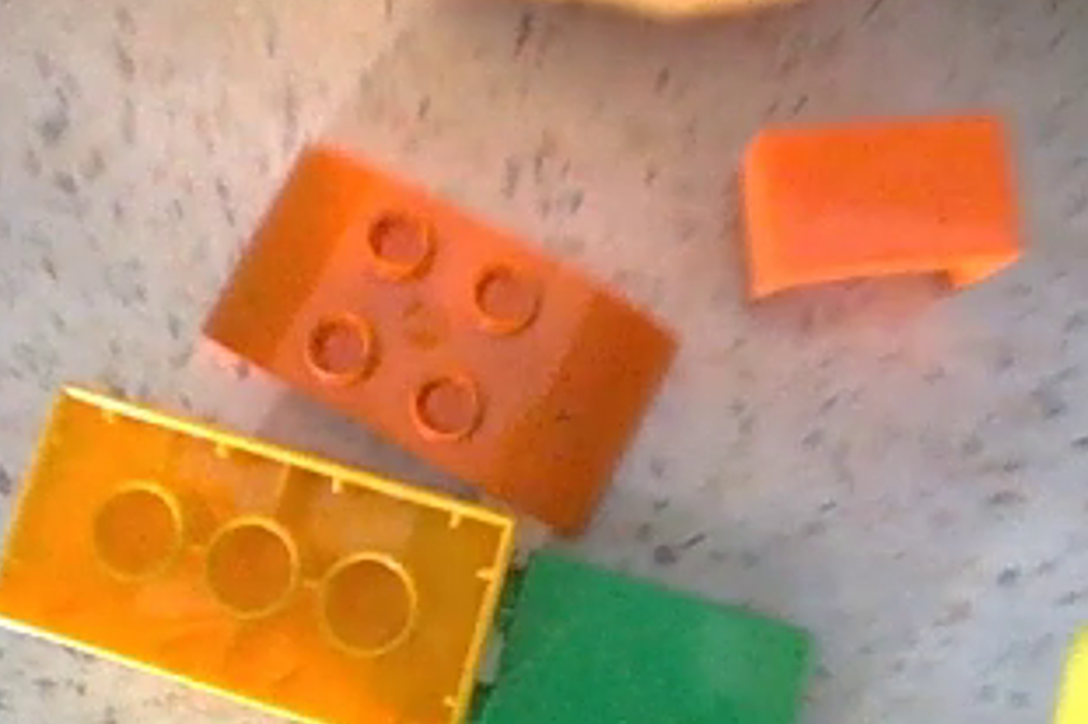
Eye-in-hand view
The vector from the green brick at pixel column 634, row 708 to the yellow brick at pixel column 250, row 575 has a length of 0.052 metres.
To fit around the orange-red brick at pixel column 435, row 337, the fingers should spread 0.031 metres.
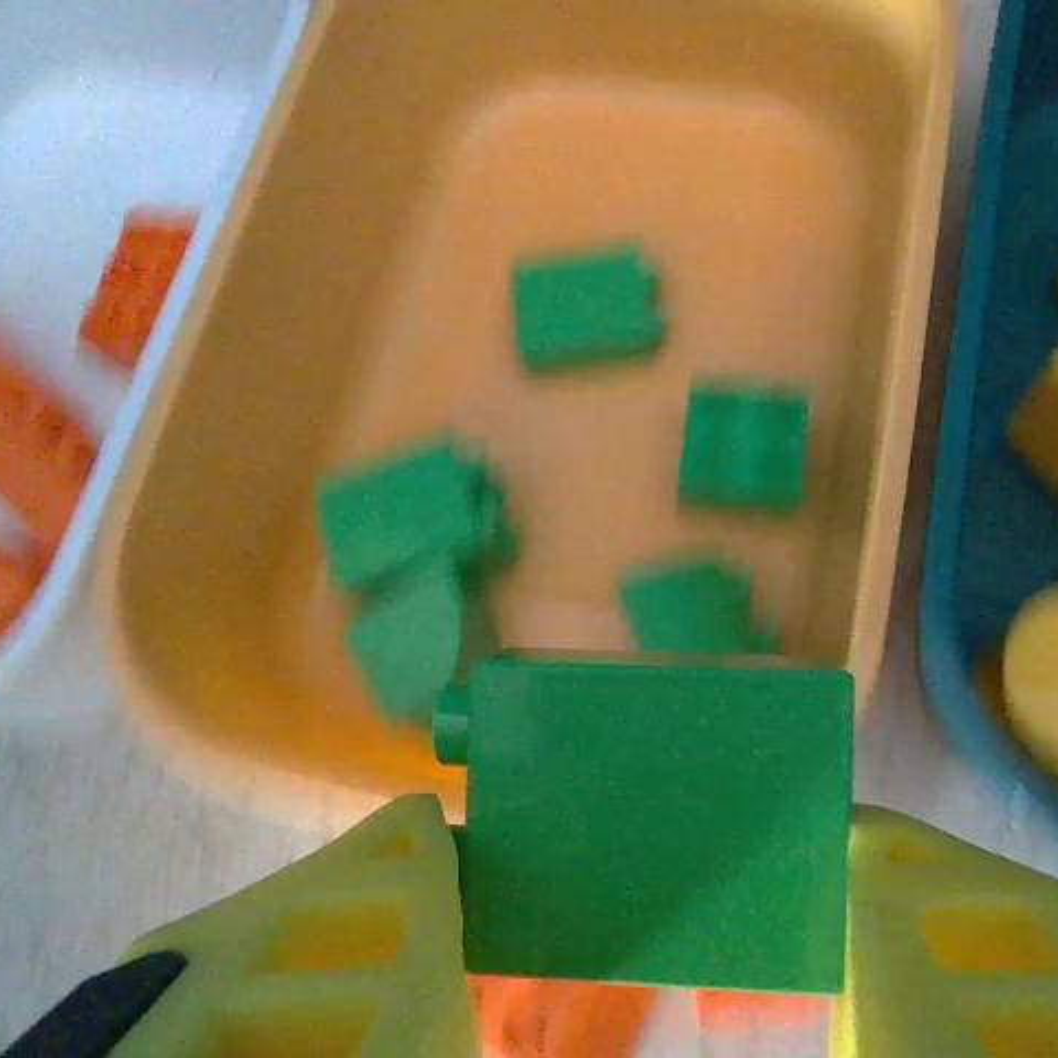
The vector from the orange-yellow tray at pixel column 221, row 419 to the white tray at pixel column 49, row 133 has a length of 0.184 metres.
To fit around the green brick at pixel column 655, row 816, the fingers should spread 0.037 metres.
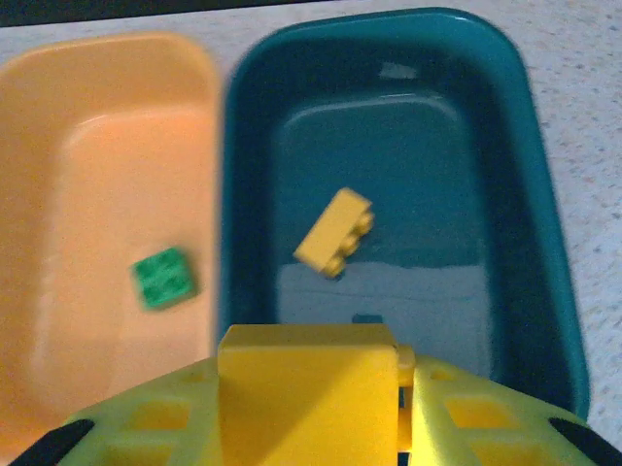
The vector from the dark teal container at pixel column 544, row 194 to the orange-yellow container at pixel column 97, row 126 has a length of 0.309 metres.
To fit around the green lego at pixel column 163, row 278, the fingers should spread 0.035 metres.
